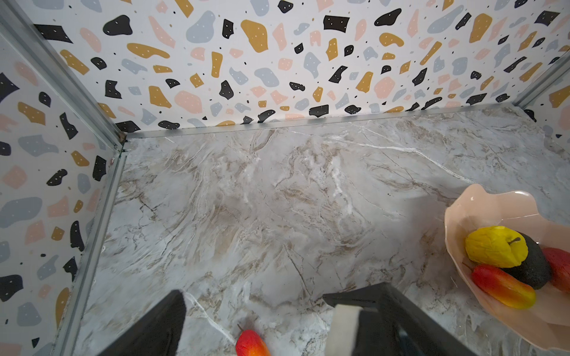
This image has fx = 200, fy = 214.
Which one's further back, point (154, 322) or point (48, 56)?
point (48, 56)
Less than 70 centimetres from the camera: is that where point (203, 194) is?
yes
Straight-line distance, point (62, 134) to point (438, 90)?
approximately 90.3 centimetres
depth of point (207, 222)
approximately 38.8 centimetres
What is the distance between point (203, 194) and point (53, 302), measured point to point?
approximately 29.1 centimetres
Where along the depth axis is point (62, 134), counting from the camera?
approximately 38.1 centimetres
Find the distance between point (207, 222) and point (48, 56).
approximately 37.5 centimetres
